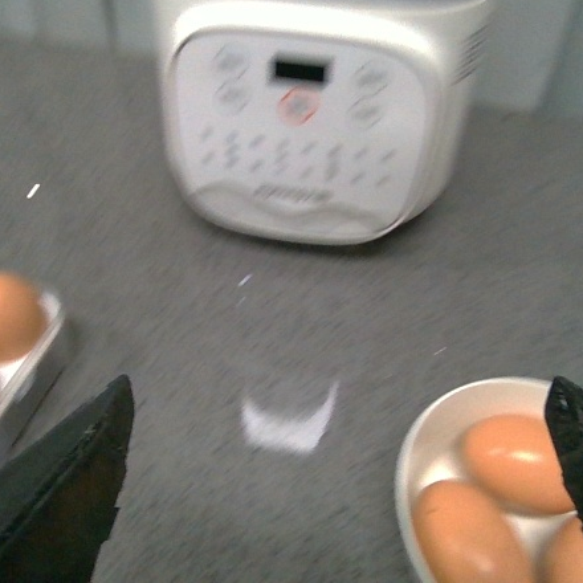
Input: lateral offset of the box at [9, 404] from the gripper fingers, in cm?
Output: Left by 14.2cm
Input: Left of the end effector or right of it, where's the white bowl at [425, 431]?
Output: Right
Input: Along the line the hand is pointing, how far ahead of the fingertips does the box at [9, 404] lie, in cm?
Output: About 11.0cm
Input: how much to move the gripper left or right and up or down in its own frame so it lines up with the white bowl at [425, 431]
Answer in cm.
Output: Right by 5.3cm / down by 10.6cm
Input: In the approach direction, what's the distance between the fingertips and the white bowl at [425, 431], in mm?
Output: About 89mm
